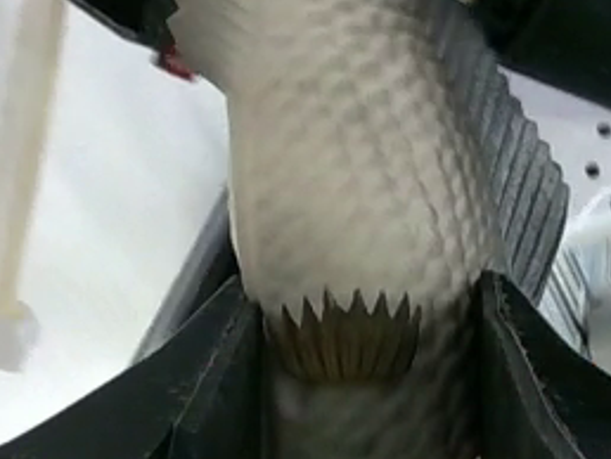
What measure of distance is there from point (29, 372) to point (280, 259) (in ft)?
0.883

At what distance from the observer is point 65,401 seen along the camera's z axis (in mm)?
387

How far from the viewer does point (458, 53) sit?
0.467 feet

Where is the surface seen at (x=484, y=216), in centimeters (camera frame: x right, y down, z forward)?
(2.6, -0.2, 13.5)

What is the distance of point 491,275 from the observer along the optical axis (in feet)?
0.447

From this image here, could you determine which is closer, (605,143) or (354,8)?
(354,8)

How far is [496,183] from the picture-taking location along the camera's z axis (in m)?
0.145

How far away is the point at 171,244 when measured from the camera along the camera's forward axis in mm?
460

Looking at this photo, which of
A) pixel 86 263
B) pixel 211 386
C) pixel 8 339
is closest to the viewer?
pixel 211 386

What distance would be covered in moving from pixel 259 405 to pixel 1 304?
261 mm

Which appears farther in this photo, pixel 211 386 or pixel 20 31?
pixel 20 31

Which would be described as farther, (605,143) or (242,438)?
(605,143)

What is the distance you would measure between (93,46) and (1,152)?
0.081 metres

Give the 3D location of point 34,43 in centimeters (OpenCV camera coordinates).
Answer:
(-11.6, -8.0, 39.8)

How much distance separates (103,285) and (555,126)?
0.219m

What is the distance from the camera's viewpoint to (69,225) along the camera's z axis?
403mm

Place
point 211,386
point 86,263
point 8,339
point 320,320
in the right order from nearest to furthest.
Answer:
point 211,386
point 320,320
point 8,339
point 86,263

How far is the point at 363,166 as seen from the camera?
0.422ft

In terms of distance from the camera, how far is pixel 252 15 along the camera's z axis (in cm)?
13.8

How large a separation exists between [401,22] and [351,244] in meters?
0.034

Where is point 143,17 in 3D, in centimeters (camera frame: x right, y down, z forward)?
(-4.1, -5.4, 23.5)

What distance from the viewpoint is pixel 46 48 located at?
1.325 ft
